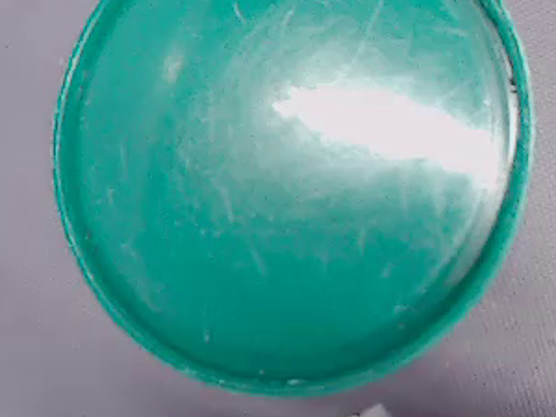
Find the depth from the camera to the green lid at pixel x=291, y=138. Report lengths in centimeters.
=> 7.9
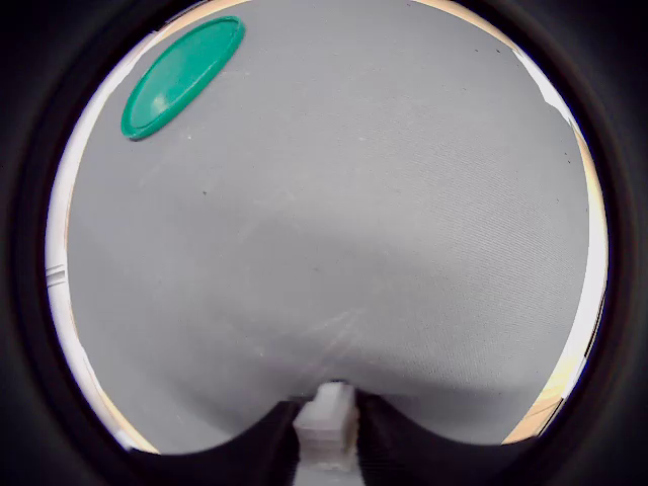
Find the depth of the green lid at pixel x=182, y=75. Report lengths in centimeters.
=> 8.1
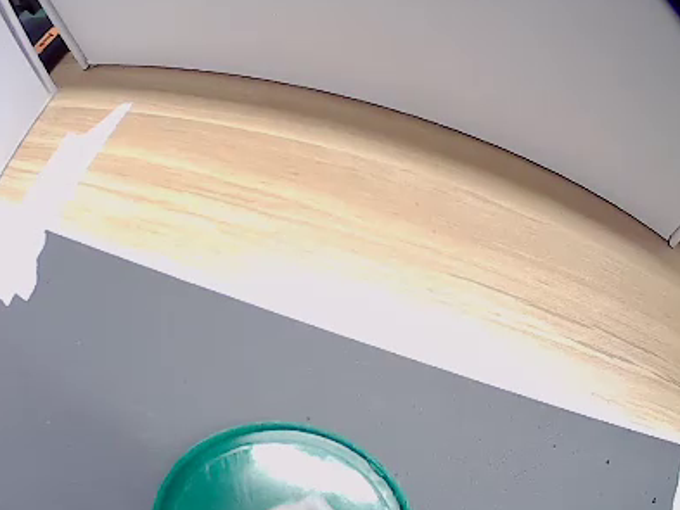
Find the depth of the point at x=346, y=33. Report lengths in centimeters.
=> 16.2
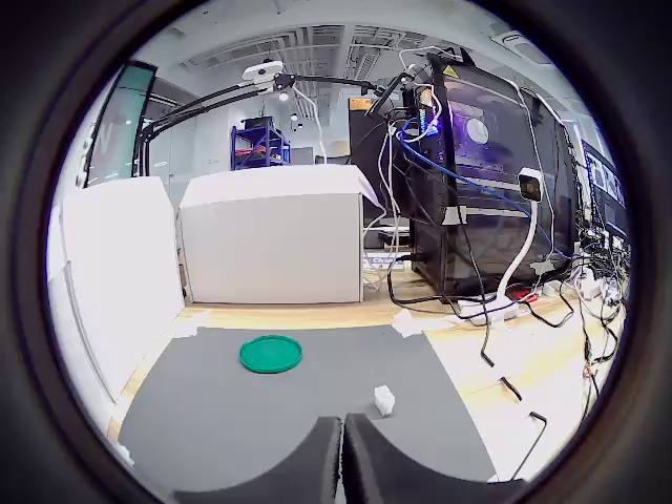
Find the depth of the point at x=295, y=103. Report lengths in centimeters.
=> 462.6
